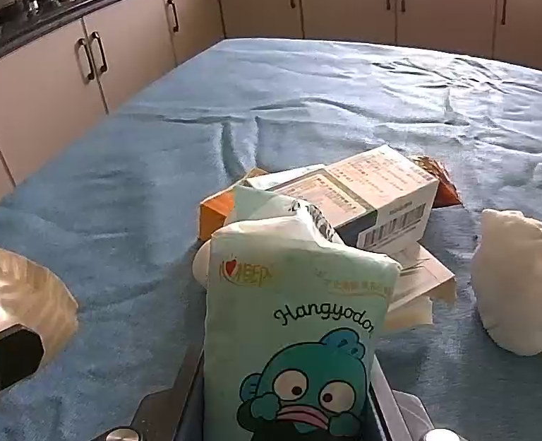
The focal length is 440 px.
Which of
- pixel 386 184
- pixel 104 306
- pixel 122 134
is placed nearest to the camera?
pixel 386 184

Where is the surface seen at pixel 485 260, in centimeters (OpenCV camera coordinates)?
(10.1, 1.8, 18.6)

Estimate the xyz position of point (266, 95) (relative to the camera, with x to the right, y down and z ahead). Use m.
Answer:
(-0.005, -0.130, 0.437)

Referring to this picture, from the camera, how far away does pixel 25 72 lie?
0.913 meters

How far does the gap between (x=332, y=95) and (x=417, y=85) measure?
98mm

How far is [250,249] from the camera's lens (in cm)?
9.8

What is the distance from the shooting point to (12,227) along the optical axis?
296 millimetres

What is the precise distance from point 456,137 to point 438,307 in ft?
0.628

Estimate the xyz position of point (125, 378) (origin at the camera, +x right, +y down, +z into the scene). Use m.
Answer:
(-0.071, 0.076, 0.191)

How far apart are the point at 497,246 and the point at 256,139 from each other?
0.230 meters

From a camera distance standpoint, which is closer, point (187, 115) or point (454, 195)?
point (454, 195)

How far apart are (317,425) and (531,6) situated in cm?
161.2

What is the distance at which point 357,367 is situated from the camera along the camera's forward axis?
0.093m

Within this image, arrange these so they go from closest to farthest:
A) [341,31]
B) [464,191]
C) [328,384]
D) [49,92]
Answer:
[328,384], [464,191], [49,92], [341,31]

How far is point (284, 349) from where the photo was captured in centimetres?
9.4

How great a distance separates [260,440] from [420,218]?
12.2cm

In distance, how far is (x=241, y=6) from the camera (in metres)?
1.626

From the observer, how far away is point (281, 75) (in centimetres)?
47.8

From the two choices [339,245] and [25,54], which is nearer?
[339,245]

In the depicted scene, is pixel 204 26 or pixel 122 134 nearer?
pixel 122 134

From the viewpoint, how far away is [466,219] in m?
0.259

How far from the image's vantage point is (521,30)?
1.236 m

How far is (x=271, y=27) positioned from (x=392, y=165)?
1645mm
